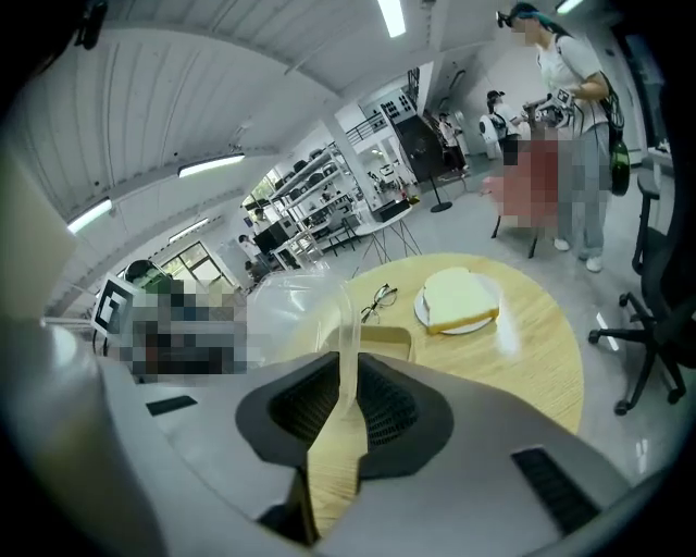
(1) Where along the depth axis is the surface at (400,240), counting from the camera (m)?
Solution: Close to 2.423m.
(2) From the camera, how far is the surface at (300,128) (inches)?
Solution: It's 113.1in away.
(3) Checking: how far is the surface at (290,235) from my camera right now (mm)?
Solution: It's roughly 3351mm from the lens.
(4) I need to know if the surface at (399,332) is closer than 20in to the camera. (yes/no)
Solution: yes
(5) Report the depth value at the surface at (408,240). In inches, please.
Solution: I'd estimate 89.6in.
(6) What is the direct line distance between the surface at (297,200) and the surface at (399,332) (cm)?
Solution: I'd say 384.4cm.
